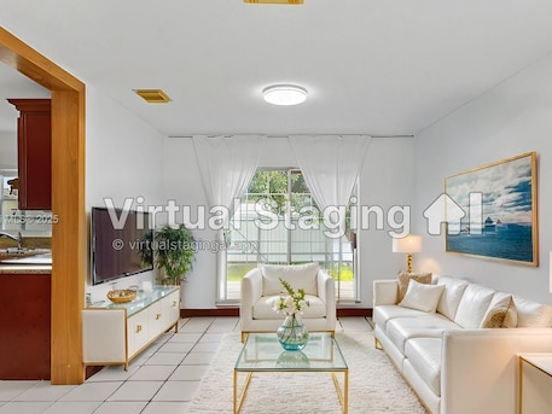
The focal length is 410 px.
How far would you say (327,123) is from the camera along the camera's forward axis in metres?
5.34

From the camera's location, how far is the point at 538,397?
7.76ft

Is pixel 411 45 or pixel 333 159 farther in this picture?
pixel 333 159

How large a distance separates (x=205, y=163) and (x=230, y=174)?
0.39m

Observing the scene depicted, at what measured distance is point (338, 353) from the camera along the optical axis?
10.6ft

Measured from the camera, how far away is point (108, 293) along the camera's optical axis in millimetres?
4155

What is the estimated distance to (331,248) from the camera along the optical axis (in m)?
6.17

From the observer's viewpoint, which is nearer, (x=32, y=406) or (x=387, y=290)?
(x=32, y=406)

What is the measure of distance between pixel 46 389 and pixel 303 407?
2184 mm

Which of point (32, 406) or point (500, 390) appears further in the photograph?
point (32, 406)

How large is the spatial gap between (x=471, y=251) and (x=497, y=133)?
119 cm

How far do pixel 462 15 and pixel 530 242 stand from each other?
5.91 ft

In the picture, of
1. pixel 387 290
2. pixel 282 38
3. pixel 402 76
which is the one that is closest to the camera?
pixel 282 38

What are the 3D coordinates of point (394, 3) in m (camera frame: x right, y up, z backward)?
(0.68, 1.16, -2.35)

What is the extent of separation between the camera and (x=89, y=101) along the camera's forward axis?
3.95 metres

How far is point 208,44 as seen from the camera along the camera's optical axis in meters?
2.97

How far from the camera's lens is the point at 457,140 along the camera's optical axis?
15.0 ft

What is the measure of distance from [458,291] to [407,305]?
65 cm

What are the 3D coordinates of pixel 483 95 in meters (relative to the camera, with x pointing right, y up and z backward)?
(2.04, 1.09, -3.97)

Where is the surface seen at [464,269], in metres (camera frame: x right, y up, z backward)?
(2.02, -0.67, -4.29)

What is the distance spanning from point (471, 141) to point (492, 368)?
257 cm

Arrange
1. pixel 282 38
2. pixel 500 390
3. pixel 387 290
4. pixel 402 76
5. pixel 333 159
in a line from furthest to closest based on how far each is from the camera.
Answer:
pixel 333 159, pixel 387 290, pixel 402 76, pixel 282 38, pixel 500 390

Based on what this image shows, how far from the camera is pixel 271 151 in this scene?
20.2 feet
